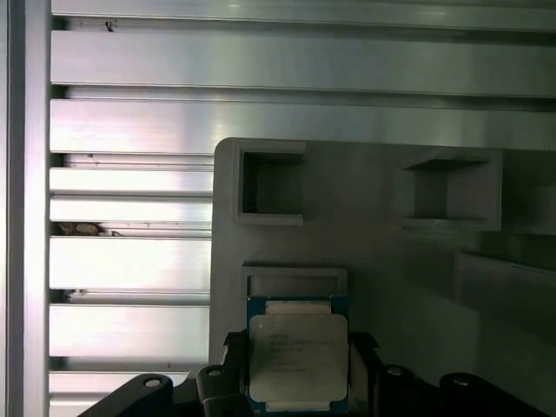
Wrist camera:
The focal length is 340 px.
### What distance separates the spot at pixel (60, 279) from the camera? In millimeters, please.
200 mm.

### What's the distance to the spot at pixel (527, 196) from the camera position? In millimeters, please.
The spot at pixel (527, 196) sits about 200 mm away.

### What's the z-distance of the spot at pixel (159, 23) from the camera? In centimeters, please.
Roughly 20.1 cm from the viewpoint.

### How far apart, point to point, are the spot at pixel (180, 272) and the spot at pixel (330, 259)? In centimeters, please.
8.8 cm or so.

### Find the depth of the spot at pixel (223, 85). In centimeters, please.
It's about 20.1 cm away.

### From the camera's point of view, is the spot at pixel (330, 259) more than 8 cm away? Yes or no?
Yes.

